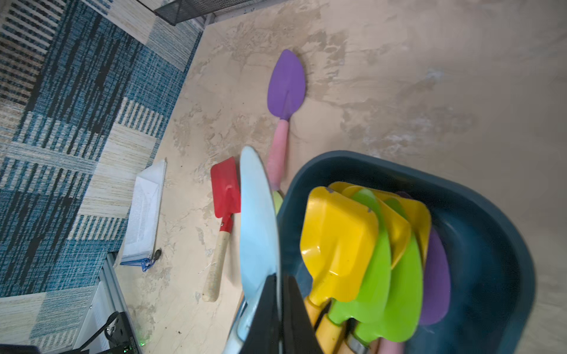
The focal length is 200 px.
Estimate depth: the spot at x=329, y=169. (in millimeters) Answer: 203mm
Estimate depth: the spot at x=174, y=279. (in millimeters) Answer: 397mm
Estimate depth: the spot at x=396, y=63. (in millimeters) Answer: 237mm
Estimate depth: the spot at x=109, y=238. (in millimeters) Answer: 616mm
